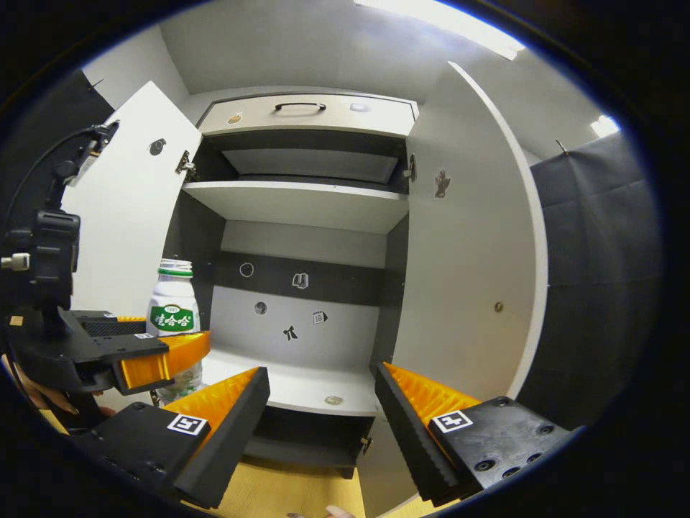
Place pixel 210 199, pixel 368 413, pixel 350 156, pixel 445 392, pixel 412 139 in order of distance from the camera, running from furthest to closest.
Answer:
1. pixel 350 156
2. pixel 210 199
3. pixel 412 139
4. pixel 368 413
5. pixel 445 392

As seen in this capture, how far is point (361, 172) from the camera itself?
2.012 feet

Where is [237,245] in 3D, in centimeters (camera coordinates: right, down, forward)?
(-31.1, -4.6, 61.3)

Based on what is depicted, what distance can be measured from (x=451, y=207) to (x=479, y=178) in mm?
63

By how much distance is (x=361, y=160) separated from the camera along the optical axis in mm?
542

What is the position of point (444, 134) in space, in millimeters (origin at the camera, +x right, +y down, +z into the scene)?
(140, -189, 246)

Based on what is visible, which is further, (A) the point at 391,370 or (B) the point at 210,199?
(B) the point at 210,199

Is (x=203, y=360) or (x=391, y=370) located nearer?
(x=391, y=370)

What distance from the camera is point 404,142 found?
1.422 ft

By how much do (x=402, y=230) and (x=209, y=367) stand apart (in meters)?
0.56

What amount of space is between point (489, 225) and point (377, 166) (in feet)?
1.54

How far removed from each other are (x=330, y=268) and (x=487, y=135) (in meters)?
0.52

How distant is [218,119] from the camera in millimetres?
394

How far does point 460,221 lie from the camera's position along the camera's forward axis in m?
0.22

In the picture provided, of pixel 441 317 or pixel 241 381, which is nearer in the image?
pixel 241 381

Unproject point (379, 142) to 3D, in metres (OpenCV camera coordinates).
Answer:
(0.083, -0.291, 0.447)

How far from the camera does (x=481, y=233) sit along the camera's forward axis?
181 millimetres

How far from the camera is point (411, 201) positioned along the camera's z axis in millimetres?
380

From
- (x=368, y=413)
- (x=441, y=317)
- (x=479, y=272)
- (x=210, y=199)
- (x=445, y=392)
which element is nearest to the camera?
(x=445, y=392)

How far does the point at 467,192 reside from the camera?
205 mm

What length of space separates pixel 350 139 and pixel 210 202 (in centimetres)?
37.6

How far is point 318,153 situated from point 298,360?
2.059ft

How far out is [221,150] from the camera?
47.3 centimetres
